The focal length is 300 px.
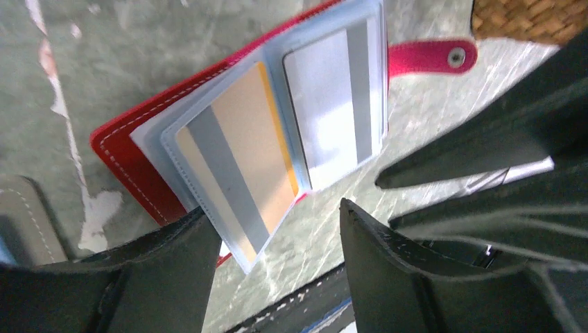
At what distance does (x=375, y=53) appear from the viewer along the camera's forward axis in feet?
0.514

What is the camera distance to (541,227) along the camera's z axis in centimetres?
10.7

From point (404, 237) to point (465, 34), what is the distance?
22.8 cm

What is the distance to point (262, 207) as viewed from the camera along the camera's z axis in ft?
0.504

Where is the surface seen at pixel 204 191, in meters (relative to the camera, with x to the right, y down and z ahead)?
(-0.035, 0.009, 0.117)

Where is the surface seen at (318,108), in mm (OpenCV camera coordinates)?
(13, -30, 150)

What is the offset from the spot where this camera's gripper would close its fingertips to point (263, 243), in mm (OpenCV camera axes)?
(-10, 23, 14)

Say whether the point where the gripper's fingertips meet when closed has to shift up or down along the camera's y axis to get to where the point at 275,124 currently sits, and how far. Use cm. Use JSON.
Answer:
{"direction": "up", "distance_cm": 3.8}

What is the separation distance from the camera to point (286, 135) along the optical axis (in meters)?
0.151

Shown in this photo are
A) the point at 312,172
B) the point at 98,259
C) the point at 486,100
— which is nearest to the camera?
the point at 98,259

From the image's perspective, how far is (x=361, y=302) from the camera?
100mm

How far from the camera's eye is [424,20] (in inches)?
7.94

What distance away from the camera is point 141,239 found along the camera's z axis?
0.091 meters

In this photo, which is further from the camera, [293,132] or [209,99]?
[293,132]

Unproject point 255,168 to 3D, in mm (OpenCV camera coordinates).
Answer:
(-18, 0, 140)

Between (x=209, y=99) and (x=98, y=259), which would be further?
(x=209, y=99)

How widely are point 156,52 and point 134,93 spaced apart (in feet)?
0.056

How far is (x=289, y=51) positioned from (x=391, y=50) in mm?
87

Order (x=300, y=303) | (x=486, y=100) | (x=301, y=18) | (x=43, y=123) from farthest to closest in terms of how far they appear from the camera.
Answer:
1. (x=486, y=100)
2. (x=300, y=303)
3. (x=301, y=18)
4. (x=43, y=123)

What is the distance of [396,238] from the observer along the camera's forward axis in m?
0.092

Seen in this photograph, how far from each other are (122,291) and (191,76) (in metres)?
0.087

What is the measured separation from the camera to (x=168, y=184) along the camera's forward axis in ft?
0.396

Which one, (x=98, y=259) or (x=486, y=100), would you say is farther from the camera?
(x=486, y=100)

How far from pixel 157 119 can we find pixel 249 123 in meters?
0.036

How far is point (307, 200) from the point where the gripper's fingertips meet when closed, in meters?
0.060

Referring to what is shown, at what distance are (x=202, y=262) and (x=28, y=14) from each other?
93 mm

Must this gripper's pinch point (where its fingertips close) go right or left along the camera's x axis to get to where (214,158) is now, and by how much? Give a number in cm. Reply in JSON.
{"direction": "left", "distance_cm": 2.5}
